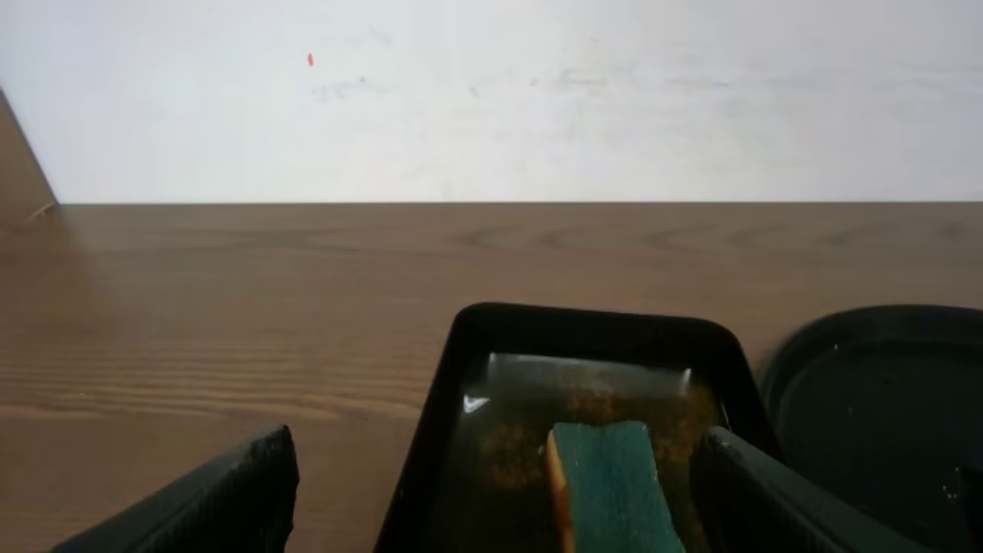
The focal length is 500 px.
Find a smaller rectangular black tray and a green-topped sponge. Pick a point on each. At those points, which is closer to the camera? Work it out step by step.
Smaller rectangular black tray: at (592, 326), depth ≈ 34.5 cm
Green-topped sponge: at (616, 484), depth ≈ 23.9 cm
Depths: 23.9 < 34.5
Closer: green-topped sponge
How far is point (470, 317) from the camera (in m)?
0.346
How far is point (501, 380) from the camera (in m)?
0.345
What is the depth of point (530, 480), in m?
0.275
